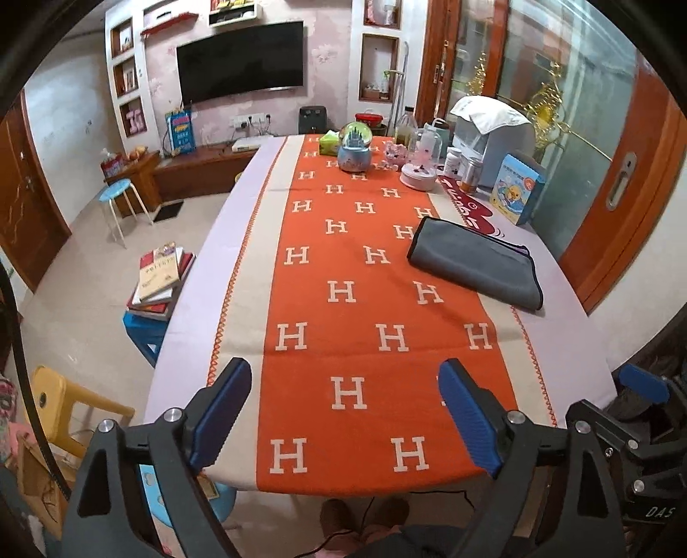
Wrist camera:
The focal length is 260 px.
**Question:** i need the depth for the surface at (480, 107)
Report lengths in mm. A rough figure will do. Just the number.
**Answer:** 608

**Question:** i need the depth for the surface at (510, 324)
Report lengths in mm. A rough figure will do. Just the number.
**Answer:** 408

**Question:** i need the depth for the orange runner at (344, 266)
Report lengths in mm. A rough figure will do. Just the number.
**Answer:** 484

**Question:** i need the depth for the snow globe at (354, 150)
Report lengths in mm. A rough figure will do. Just the number.
**Answer:** 690

**Question:** i need the depth for the white appliance at (489, 137)
Report lengths in mm. A rough figure will do. Just the number.
**Answer:** 607

**Question:** i need the depth for the grey towel at (474, 262)
Report lengths in mm. A rough figure will do. Just the number.
**Answer:** 486

**Question:** Distance of the blue box at (519, 189) from the lens? Report lengths in mm. A rough figure will do. Just the number.
**Answer:** 572

**Question:** Depth to the surface at (374, 354), please. Report lengths in mm. A rough figure will do. Just the number.
**Answer:** 371

